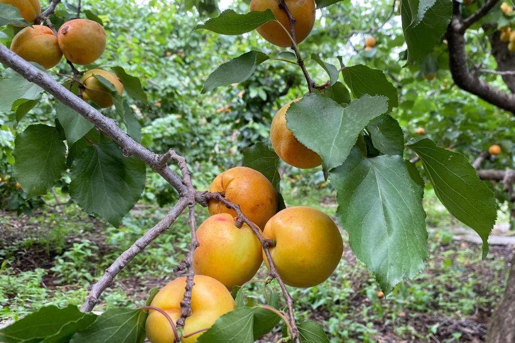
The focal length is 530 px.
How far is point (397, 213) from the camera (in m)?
0.334
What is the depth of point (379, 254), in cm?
32.4
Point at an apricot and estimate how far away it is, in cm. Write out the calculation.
Pixel: (304, 245)
Opposite edges: (287, 208), (320, 282)
Apparent span = sqrt((320 - 287)^2 + (282 - 208)^2) = 81 px
Real span ≈ 5.5 cm
Distance = focal length * real span / apparent span = 530 * 5.5 / 81 = 36.0 cm
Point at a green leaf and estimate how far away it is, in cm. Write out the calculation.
Pixel: (382, 216)
Opposite edges: (356, 147), (404, 278)
Apparent span = sqrt((404 - 356)^2 + (278 - 147)^2) = 140 px
Real span ≈ 8.7 cm
Distance = focal length * real span / apparent span = 530 * 8.7 / 140 = 32.9 cm
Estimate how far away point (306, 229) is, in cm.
36.3
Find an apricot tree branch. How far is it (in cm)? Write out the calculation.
Pixel: (193, 234)
Opposite edges: (183, 326), (184, 158)
Apparent span = sqrt((184 - 183)^2 + (326 - 158)^2) = 168 px
Real span ≈ 9.3 cm
Distance = focal length * real span / apparent span = 530 * 9.3 / 168 = 29.3 cm
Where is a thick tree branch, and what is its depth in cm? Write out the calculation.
Pixel: (131, 255)
Opposite edges: (80, 309), (187, 198)
Apparent span = sqrt((187 - 80)^2 + (309 - 198)^2) = 154 px
Real span ≈ 9.1 cm
Distance = focal length * real span / apparent span = 530 * 9.1 / 154 = 31.3 cm
